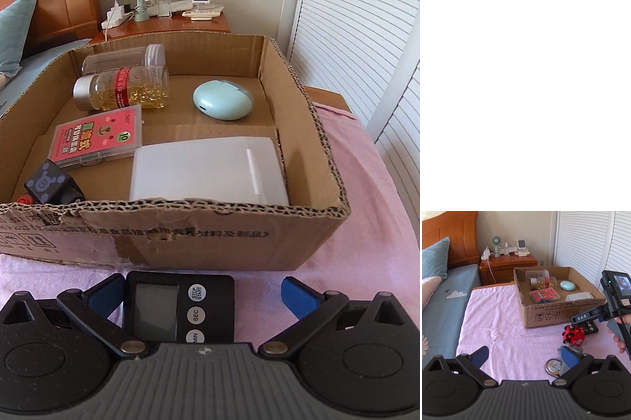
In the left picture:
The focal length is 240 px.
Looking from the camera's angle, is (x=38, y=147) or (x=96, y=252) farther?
(x=38, y=147)

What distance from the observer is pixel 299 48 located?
0.836 meters

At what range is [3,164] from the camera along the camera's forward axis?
0.153 m

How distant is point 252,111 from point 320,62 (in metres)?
0.744

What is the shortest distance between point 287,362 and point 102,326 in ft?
0.180

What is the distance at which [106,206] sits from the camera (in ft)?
0.288

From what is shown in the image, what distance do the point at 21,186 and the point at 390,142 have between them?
60.6 centimetres

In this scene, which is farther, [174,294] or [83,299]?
[174,294]

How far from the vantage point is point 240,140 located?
0.458 ft

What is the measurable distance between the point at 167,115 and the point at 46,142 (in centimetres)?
12.8

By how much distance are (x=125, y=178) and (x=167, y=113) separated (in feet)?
0.288

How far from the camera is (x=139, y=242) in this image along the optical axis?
11.1cm

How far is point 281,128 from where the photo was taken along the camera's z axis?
0.635ft

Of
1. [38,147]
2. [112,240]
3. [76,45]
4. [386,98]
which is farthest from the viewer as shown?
[76,45]

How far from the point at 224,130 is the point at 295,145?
6.9cm

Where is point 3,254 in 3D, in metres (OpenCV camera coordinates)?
(-0.187, 0.037, 0.155)

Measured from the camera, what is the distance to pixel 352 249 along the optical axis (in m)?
0.164

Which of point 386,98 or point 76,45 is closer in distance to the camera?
point 386,98

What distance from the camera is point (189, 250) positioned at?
0.117m

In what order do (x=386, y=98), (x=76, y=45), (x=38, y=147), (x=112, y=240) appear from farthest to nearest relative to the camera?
(x=76, y=45), (x=386, y=98), (x=38, y=147), (x=112, y=240)

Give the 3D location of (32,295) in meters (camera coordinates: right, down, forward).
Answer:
(-0.135, 0.064, 0.138)

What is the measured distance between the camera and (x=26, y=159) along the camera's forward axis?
0.187 meters

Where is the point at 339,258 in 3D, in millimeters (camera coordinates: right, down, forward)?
(98, 36, 160)
